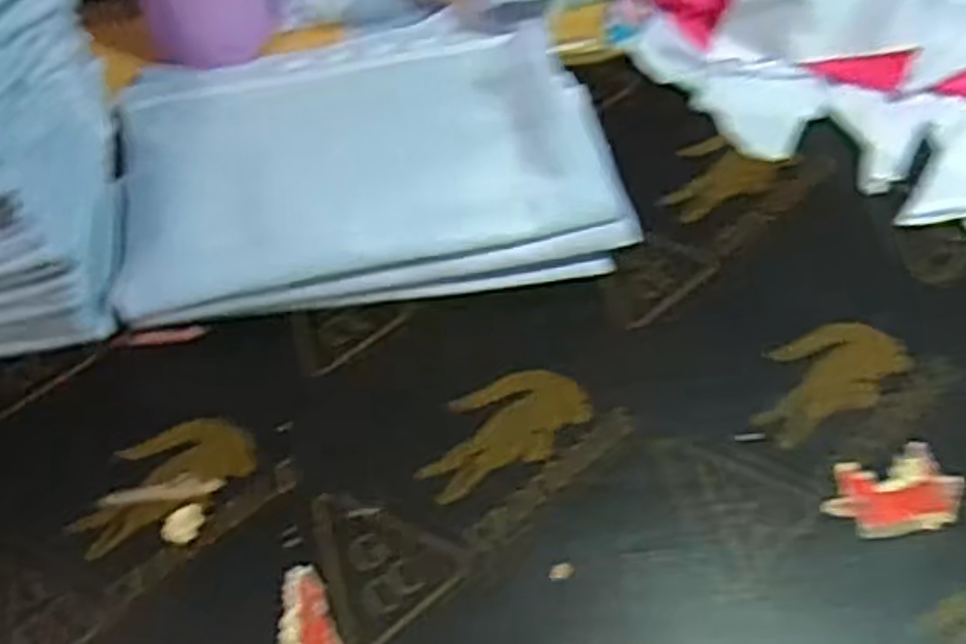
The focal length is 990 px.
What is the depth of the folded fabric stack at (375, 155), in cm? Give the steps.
Edge pixels: (113, 284), (641, 224)
Physical span ≈ 35.3 cm
Apparent span = √((641 - 113)² + (284 - 224)²) = 531 px
Depth = focal length · physical span / apparent span = 990 · 35.3 / 531 = 65.8 cm
